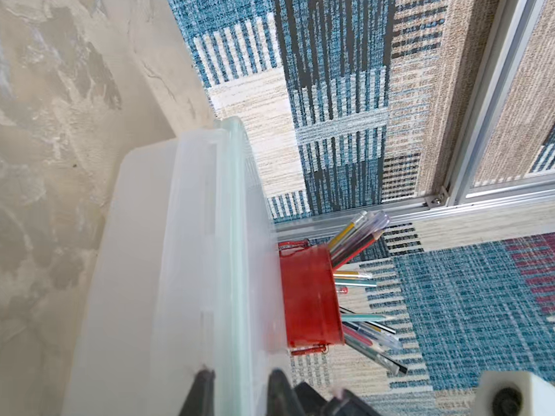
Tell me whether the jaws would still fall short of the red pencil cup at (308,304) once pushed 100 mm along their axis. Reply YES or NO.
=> YES
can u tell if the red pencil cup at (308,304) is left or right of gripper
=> Right
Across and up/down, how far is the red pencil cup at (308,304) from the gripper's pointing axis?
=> 58 mm to the right and 125 mm down
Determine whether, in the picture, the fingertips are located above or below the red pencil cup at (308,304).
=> Below
